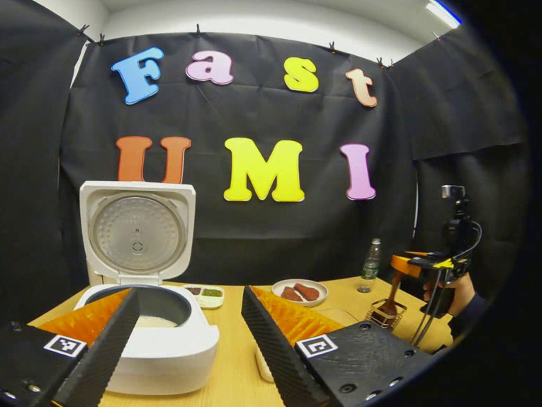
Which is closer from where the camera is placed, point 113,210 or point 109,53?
point 113,210

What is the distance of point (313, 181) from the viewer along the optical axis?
1011mm

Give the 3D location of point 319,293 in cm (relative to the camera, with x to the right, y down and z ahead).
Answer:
(19.8, 35.7, 74.8)

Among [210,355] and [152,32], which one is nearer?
[210,355]

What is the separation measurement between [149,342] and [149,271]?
0.252 meters

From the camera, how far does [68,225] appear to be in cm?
66.1

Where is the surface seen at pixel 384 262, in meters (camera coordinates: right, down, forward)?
(0.673, 0.371, 1.133)

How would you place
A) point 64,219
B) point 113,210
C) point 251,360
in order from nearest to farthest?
1. point 113,210
2. point 251,360
3. point 64,219

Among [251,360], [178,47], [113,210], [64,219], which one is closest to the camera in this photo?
[113,210]

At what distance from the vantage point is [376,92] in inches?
43.78

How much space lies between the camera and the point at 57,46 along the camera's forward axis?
15.36 inches

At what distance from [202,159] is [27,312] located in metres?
1.054

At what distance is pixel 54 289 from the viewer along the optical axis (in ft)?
1.781

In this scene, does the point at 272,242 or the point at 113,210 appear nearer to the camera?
the point at 113,210

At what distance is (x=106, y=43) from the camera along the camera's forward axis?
25.88 inches

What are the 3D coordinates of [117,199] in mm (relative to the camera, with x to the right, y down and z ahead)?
(-279, -6, 344)

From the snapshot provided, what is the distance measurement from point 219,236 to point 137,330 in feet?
2.265

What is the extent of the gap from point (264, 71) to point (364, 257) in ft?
3.803

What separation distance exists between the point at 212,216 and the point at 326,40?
4.621 feet

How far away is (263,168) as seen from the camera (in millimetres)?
951

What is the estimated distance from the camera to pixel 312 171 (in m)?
1.011

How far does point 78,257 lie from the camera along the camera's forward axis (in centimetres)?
68.7

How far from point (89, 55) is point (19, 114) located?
58.9 centimetres
